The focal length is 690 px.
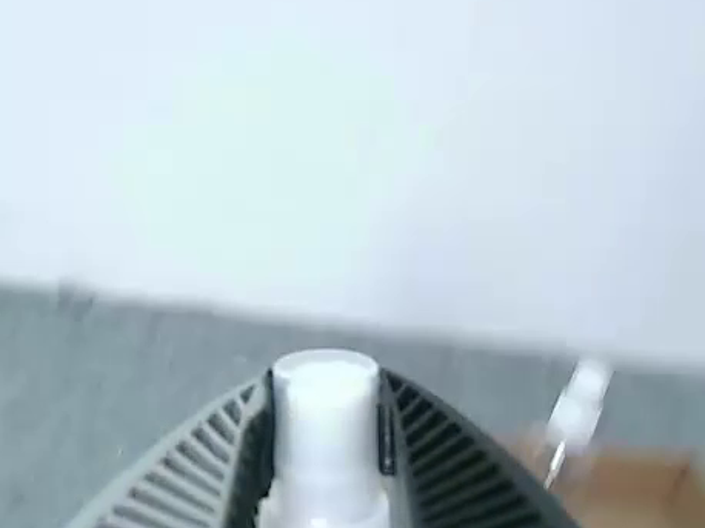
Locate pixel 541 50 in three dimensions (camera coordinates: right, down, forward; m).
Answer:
(0.136, -0.154, 0.502)

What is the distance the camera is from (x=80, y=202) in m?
0.63

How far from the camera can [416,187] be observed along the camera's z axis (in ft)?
1.97

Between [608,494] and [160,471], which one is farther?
[608,494]

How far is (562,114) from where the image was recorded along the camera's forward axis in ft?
1.78

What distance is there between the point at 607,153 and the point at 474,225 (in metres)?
0.13

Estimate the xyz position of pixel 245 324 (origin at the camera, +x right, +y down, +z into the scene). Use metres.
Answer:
(-0.092, 0.052, 0.600)

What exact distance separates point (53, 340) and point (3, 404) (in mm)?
68

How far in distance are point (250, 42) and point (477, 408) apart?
13.52 inches

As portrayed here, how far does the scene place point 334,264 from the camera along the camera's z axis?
655mm

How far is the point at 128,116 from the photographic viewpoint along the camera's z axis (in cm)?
57.5

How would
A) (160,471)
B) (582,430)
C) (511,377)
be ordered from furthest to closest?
(511,377), (582,430), (160,471)

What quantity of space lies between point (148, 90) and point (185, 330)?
0.20 metres

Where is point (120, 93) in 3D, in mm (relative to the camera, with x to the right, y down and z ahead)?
(-184, -136, 562)

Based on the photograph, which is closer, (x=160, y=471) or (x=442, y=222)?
(x=160, y=471)

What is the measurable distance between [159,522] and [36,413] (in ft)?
1.49

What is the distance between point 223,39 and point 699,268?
1.469ft

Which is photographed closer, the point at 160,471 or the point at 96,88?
the point at 160,471

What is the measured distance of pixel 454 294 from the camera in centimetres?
66.4

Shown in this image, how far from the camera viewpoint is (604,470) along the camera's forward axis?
0.48 metres

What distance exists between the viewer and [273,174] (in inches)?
23.71

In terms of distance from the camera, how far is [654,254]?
2.017 ft

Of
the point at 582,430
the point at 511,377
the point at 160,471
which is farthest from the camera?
the point at 511,377
